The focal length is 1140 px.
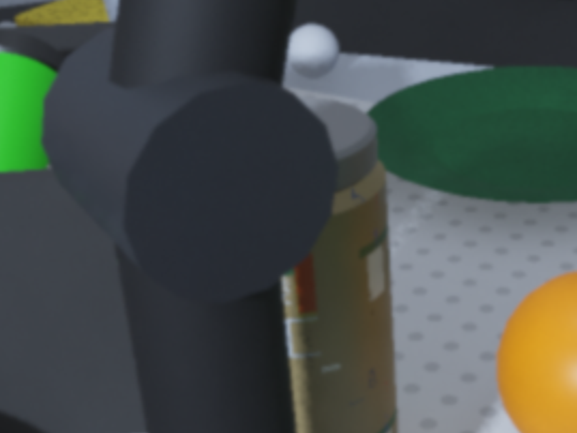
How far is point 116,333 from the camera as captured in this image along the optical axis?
0.463 m

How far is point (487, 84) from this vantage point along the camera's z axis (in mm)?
791

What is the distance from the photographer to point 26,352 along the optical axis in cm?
46.7

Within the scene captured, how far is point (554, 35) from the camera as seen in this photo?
284.5 centimetres

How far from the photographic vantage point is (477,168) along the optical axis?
0.689 m

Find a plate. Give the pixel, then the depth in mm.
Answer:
[507, 131], 736 mm

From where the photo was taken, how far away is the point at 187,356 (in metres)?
0.288

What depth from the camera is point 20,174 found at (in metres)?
0.439
